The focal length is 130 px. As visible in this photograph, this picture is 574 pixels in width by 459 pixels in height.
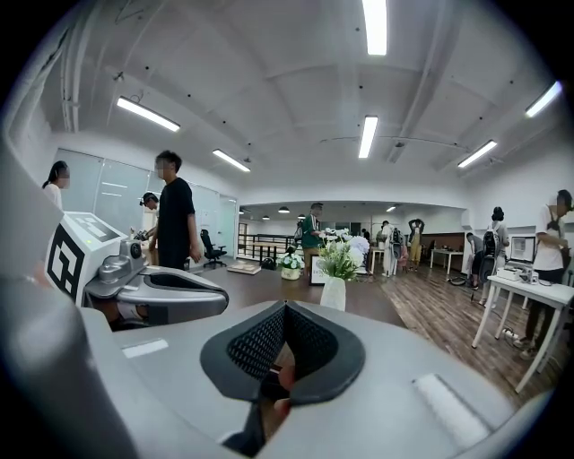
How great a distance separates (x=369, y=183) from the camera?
3.423 metres

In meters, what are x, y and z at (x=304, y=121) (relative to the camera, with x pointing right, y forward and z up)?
(0.405, 2.612, 2.565)

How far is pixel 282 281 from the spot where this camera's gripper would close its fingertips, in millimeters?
815

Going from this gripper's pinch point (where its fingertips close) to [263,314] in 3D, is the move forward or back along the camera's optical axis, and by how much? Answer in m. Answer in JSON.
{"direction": "back", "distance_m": 0.025}

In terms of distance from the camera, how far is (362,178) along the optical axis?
348.2cm

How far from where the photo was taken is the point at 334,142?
3169mm

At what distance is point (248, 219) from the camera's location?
573.5 centimetres

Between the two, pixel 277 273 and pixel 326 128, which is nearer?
pixel 277 273

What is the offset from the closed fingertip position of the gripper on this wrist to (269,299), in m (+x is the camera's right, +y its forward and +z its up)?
(-0.076, 0.496, -0.270)

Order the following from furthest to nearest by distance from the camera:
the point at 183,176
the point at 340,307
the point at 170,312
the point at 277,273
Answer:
the point at 183,176 > the point at 277,273 > the point at 340,307 > the point at 170,312

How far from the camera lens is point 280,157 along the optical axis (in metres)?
4.142

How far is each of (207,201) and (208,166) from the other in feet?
3.740

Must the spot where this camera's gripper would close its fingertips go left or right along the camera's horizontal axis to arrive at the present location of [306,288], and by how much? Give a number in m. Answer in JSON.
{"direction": "right", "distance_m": 0.123}

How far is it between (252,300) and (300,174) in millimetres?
4182

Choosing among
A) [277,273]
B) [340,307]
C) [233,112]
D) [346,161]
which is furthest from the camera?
[346,161]

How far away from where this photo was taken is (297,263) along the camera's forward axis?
89.9 cm

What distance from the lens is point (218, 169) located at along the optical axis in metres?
4.047

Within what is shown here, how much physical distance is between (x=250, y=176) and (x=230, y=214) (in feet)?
5.307

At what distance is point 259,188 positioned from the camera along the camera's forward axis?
464.9 cm

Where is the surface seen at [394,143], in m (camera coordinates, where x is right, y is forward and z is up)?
(2.748, 2.565, 2.266)

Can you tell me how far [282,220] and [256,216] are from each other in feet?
3.903

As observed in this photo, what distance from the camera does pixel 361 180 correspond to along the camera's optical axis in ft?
11.475

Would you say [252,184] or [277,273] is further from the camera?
[252,184]

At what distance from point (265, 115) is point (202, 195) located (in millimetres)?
2759

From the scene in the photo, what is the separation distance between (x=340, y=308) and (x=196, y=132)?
167.88 inches

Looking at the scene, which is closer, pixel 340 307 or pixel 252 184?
pixel 340 307

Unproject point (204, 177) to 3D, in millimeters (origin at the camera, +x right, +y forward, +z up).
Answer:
(-2518, 3575, 1673)
